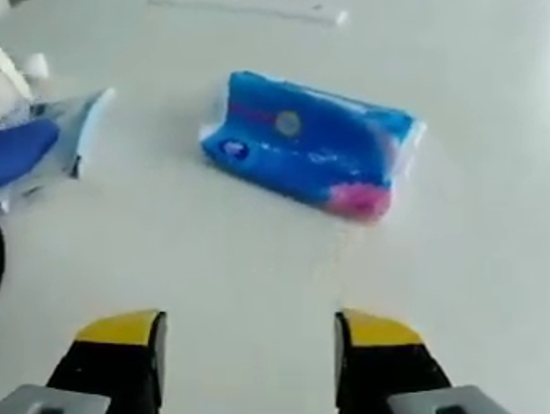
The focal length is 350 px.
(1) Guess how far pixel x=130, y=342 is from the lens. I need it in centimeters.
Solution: 8.6 cm or so.
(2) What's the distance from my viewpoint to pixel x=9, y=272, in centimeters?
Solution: 18.1 cm from the camera.
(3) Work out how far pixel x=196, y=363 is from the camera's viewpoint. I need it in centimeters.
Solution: Depth: 16.0 cm.
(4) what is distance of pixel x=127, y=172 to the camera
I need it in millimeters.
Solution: Estimated at 234 mm.
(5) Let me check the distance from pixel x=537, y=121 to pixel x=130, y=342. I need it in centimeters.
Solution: ~37.2 cm
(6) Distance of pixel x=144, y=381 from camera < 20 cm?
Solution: yes
